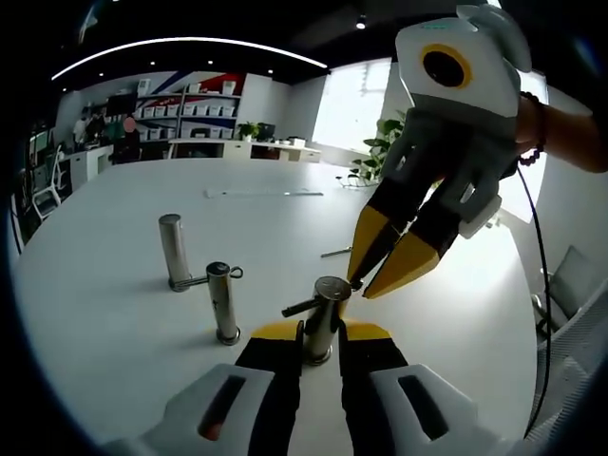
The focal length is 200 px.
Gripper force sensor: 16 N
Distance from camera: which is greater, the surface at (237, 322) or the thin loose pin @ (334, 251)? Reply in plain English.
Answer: I think the thin loose pin @ (334, 251).
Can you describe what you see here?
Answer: Two grippers with yellow-tipped fingers are working on metal pins on a white table in a bright office, with shelves and plants in the background.
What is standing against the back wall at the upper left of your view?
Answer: It's a shelving unit holding white containers.
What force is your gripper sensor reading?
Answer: 16 N
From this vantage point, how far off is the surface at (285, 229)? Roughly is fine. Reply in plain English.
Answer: I'd say 30 centimeters.
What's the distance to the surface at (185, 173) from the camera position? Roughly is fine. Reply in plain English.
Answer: 50 centimeters or so.
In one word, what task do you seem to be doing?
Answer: Assembly
